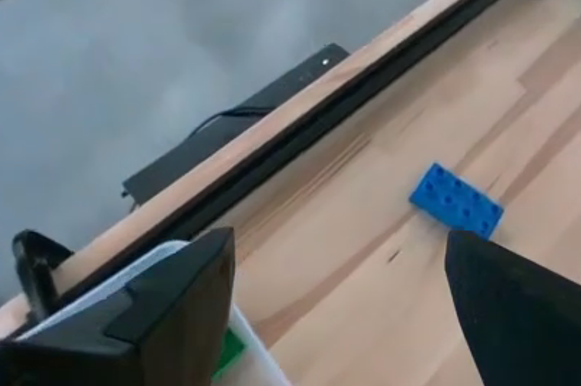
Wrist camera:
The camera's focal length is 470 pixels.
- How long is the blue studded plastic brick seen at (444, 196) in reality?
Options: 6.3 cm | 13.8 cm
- 6.3 cm
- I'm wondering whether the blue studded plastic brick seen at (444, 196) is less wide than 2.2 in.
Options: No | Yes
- Yes
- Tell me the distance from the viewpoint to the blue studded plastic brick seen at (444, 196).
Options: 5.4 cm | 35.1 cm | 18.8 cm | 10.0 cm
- 35.1 cm
